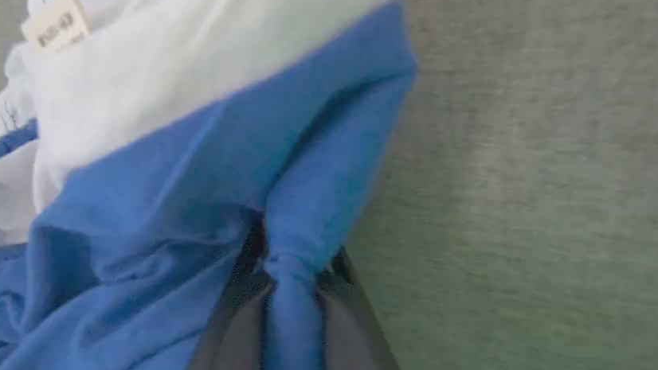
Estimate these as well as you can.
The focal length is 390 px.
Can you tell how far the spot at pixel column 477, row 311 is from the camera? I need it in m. Maybe 0.092 meters.
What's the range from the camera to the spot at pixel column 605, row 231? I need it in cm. Close to 8.3 centimeters.
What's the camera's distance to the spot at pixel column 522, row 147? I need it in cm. Estimated at 9.0 centimeters.
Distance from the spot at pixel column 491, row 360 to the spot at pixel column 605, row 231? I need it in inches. It's about 1.4 inches.
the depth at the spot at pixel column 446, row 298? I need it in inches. The depth is 3.7 inches.
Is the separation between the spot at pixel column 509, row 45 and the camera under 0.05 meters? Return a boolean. False
